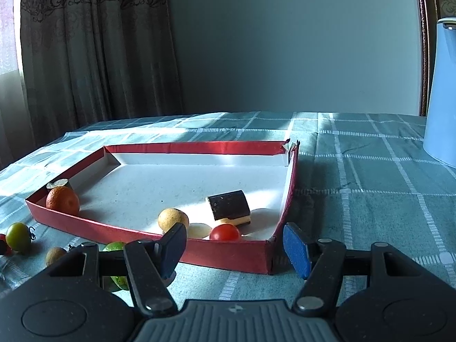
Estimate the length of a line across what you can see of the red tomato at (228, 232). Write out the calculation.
Real size ≈ 2.4 cm
Endpoints: (210, 232), (240, 232)
Size in pixels = 240 - 210 = 30 px
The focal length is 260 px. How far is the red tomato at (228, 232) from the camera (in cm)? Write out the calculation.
Distance = focal length * real size / size in pixels = 260 * 2.4 / 30 = 20.8 cm
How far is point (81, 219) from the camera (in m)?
0.213
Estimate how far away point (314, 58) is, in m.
0.993
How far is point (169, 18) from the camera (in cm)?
125.5
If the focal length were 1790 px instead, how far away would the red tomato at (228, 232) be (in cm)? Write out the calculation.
Distance = focal length * real size / size in pixels = 1790 * 2.4 / 30 = 143.2 cm
